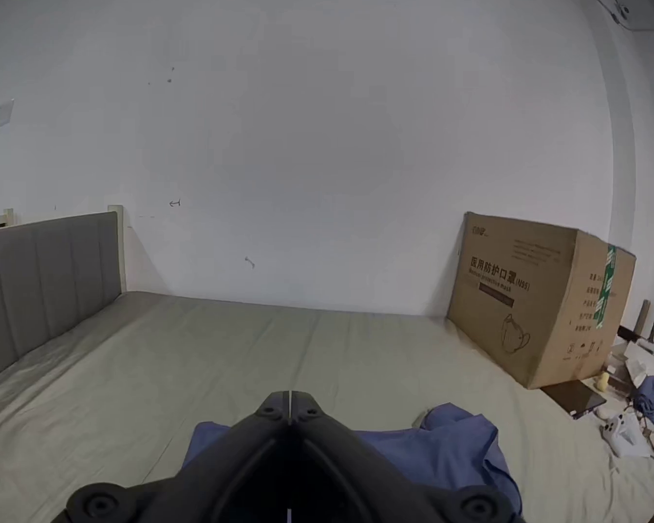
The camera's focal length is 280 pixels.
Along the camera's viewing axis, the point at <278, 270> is 1.111 m out.
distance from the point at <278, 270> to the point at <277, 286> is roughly 0.071 m
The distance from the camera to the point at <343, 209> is 1.093 m.
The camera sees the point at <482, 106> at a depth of 1.053 m.
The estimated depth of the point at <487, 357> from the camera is 0.855 m.
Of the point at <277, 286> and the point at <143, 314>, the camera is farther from the point at <277, 286>.
